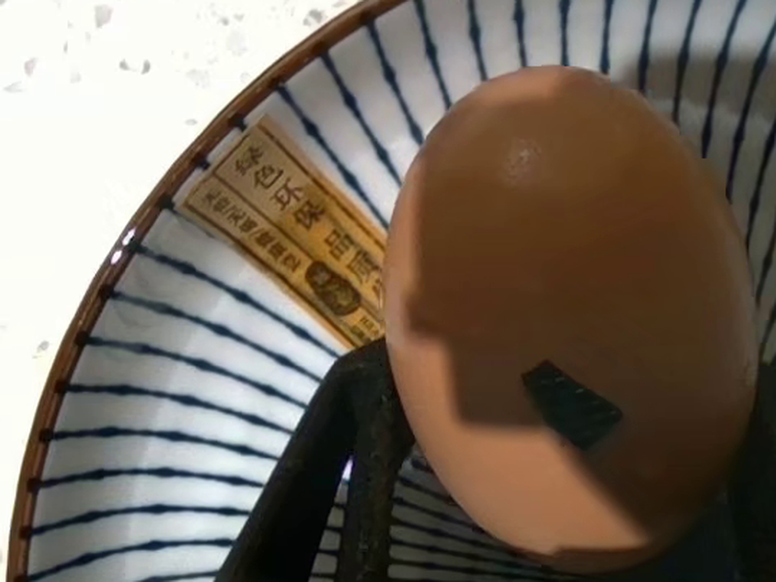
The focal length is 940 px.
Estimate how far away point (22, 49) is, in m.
0.12
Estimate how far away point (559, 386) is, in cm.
9.5
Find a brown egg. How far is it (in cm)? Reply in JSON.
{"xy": [565, 270], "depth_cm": 9.1}
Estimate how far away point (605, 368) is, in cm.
9.4
